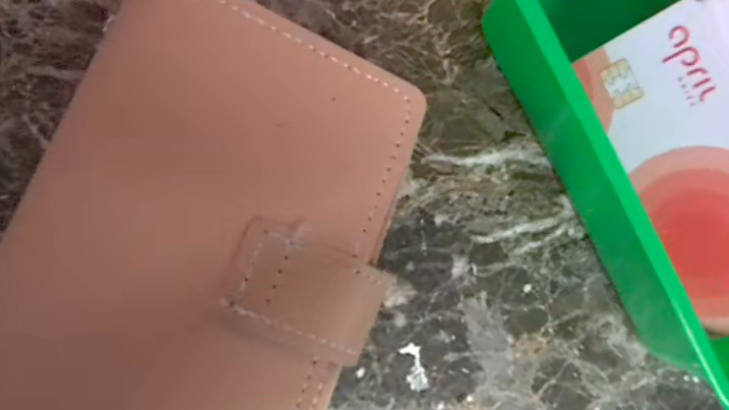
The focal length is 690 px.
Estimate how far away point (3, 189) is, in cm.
15.5
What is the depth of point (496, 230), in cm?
19.8
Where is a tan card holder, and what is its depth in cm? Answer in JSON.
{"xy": [158, 261], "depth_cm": 14.2}
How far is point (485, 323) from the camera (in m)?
0.194
